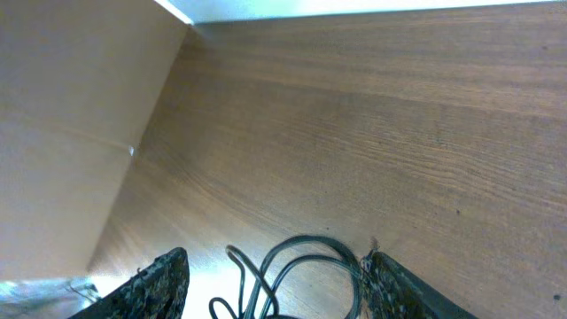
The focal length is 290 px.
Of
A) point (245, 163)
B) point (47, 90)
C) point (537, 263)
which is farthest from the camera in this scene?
point (47, 90)

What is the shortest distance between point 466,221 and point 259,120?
397 millimetres

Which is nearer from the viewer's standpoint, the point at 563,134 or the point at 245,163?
the point at 563,134

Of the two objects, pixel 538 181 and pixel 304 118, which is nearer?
pixel 538 181

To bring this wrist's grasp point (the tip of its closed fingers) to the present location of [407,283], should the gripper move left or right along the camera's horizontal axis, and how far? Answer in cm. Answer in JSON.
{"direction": "right", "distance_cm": 3.1}

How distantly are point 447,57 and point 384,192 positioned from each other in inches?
8.32

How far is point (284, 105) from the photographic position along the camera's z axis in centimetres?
56.0

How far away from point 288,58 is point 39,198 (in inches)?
27.69

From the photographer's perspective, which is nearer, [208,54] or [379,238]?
[379,238]

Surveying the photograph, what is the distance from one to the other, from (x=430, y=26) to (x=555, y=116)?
0.679 feet

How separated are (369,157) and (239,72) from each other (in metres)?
0.391

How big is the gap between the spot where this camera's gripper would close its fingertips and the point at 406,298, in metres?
0.040

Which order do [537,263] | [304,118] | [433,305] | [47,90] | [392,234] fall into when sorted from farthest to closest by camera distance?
1. [47,90]
2. [304,118]
3. [392,234]
4. [537,263]
5. [433,305]

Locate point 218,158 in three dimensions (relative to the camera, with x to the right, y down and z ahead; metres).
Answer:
(-0.137, -0.002, 0.631)

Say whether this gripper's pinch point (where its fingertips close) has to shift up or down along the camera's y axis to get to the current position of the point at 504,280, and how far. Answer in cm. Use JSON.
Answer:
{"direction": "down", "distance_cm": 9.5}

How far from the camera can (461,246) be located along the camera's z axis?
0.334m

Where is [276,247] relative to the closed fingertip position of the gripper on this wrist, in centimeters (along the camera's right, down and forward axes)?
(-0.7, 11.4, 38.7)

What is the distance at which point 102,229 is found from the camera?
33.42 inches

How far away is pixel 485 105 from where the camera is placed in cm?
35.9

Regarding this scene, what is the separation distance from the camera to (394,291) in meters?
0.073

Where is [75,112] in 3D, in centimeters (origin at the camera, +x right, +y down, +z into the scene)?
(-52.3, -11.7, 72.6)

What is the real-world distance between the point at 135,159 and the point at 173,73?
0.281 m

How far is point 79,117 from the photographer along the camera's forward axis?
73.5 centimetres

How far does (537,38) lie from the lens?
0.347 m

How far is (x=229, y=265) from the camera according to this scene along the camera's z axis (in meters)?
0.530

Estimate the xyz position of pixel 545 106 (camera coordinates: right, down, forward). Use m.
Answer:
(0.301, -0.059, 0.324)

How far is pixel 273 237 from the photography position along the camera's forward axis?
1.611 ft
